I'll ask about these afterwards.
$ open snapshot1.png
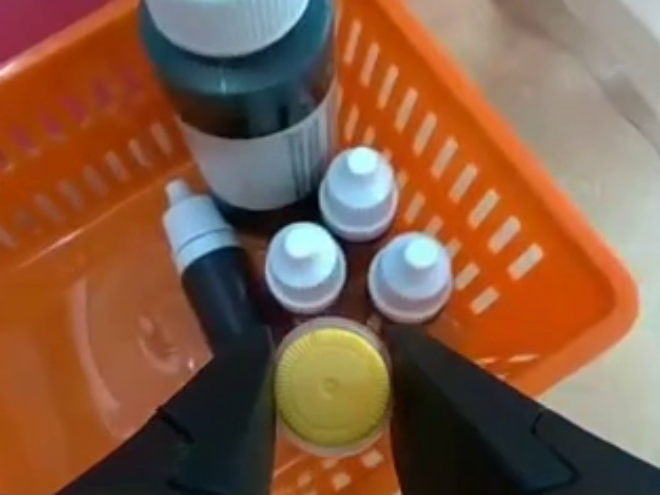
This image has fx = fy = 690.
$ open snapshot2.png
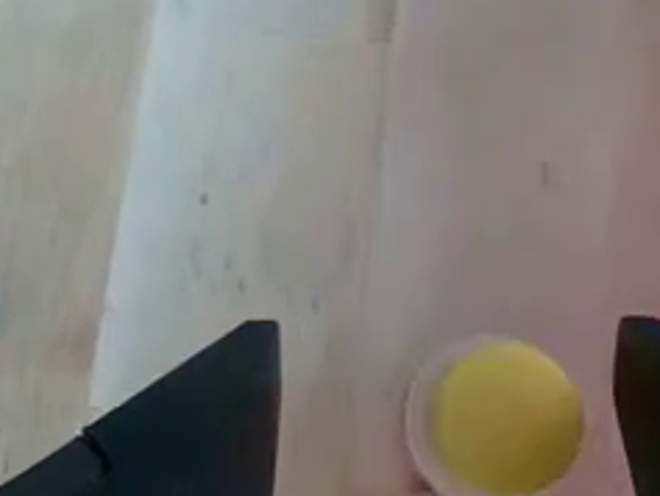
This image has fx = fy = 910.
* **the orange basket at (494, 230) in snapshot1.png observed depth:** 14.5 cm
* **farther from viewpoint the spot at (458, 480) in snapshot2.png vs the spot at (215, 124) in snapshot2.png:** The spot at (215, 124) in snapshot2.png
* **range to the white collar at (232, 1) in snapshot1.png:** 9.7 cm
